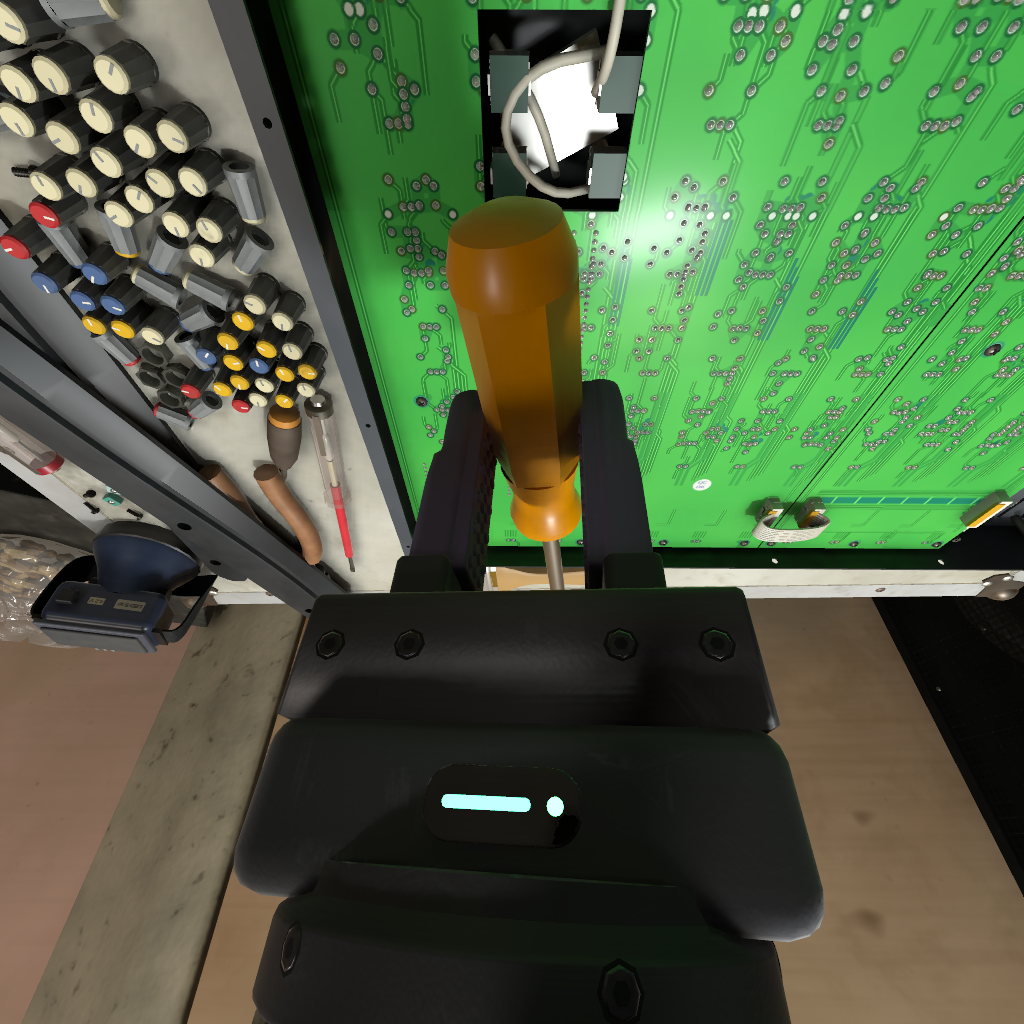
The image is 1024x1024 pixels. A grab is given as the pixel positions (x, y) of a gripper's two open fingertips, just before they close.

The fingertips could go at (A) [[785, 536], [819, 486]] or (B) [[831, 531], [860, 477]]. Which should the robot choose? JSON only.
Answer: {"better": "A", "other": "misses"}

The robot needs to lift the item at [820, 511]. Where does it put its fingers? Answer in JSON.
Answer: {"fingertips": [[712, 517], [856, 512]]}

